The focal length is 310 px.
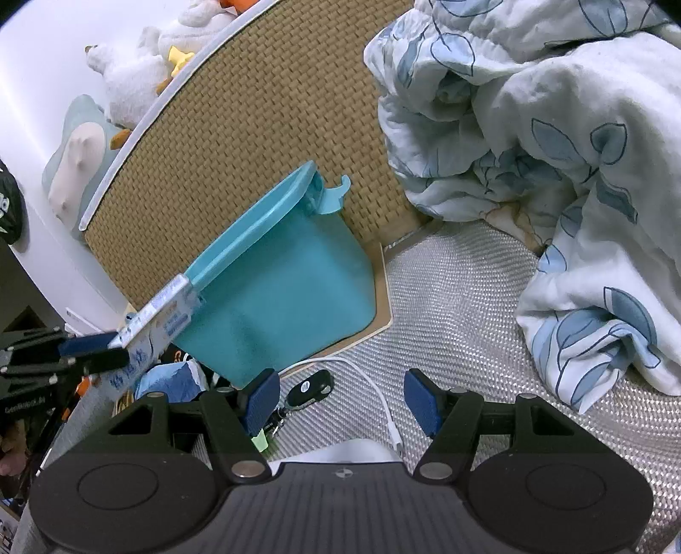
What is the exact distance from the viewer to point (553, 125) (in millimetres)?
111

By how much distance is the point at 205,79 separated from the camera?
37.0 centimetres

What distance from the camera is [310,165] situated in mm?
326

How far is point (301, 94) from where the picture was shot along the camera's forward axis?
38.2cm

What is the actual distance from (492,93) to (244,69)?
399mm

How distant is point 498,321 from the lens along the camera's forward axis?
21.8 centimetres

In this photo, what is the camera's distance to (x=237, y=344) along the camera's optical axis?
13.37 inches

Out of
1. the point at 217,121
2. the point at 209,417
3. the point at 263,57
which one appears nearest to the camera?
the point at 209,417

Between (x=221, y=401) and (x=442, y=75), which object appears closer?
(x=221, y=401)

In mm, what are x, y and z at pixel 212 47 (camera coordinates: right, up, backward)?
(-196, 392, -339)

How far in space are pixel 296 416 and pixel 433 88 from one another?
0.30 m

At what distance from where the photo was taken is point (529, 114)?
11.7 centimetres

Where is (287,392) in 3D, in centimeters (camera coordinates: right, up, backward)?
(-5.7, -9.6, -33.0)

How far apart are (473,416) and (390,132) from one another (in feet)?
1.00

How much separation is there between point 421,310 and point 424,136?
175mm

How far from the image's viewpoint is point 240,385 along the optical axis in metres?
0.39

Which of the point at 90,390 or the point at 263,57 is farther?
the point at 90,390

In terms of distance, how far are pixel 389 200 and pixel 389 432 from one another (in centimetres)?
31.6

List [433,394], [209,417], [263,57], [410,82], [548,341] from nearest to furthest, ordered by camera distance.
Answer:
[209,417], [433,394], [548,341], [410,82], [263,57]

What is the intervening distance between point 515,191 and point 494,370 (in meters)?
0.15

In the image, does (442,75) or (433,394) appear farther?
(442,75)

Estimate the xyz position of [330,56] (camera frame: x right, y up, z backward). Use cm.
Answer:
(-1.3, 34.8, -34.9)

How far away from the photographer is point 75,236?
0.58 m
